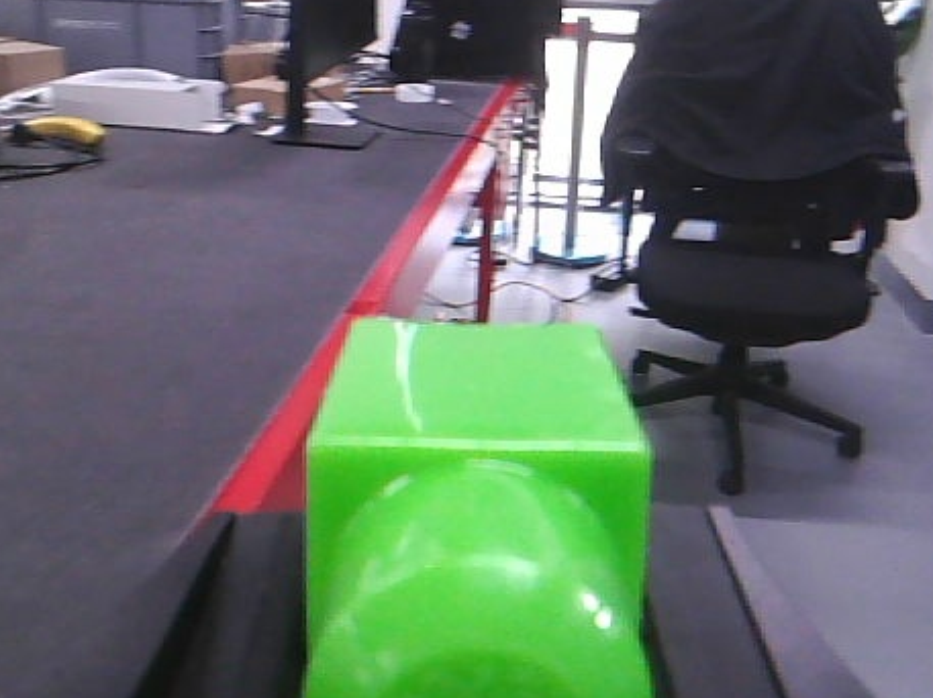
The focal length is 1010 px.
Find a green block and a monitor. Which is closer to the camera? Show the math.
Green block: at (478, 456), depth ~ 9.3 cm
Monitor: at (331, 9), depth ~ 169.8 cm
Comparison: 9.3 < 169.8
Closer: green block
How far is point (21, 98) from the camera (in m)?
1.877
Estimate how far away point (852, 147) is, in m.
2.194
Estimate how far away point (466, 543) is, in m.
0.084
